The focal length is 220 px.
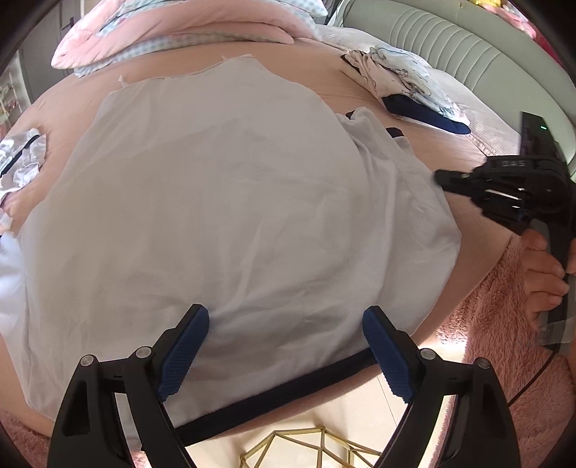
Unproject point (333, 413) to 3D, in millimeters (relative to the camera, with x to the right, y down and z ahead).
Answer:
(128, 435, 443)

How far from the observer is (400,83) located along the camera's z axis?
26.1 cm

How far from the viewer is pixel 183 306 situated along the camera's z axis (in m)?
0.113

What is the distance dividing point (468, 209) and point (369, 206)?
0.560 feet

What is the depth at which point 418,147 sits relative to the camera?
248 mm

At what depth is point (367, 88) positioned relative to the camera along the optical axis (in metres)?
0.316

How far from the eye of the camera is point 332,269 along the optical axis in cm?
13.7

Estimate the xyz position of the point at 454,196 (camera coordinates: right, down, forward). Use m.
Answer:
(0.210, -0.061, 0.208)

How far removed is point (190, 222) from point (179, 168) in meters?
0.057

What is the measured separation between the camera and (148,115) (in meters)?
0.200

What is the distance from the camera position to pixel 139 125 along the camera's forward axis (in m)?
0.189

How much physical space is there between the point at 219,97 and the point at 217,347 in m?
0.278

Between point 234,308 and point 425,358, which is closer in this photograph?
point 425,358

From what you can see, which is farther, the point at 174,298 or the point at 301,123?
the point at 301,123

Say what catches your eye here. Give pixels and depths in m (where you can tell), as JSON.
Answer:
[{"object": "pink quilt", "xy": [187, 28]}, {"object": "pale grey shirt", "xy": [223, 215], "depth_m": 0.144}]

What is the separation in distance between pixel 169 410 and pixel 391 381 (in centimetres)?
11.2

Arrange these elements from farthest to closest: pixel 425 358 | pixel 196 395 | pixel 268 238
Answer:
pixel 268 238
pixel 196 395
pixel 425 358

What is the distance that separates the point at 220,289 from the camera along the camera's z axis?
0.397 feet
